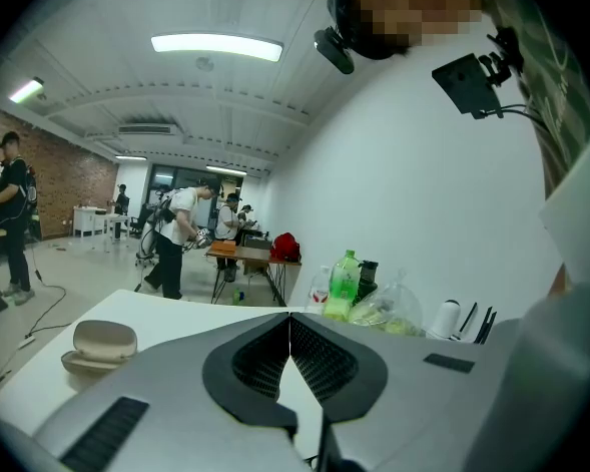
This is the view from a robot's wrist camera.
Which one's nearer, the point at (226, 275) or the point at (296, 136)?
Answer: The point at (226, 275).
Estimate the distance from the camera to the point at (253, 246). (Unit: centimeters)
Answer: About 287 centimetres from the camera.
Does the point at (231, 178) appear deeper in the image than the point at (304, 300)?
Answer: yes
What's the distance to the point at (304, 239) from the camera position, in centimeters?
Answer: It's 169 centimetres away.
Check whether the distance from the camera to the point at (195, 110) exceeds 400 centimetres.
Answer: no
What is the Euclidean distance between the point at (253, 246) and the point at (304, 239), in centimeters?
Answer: My estimate is 149 centimetres.
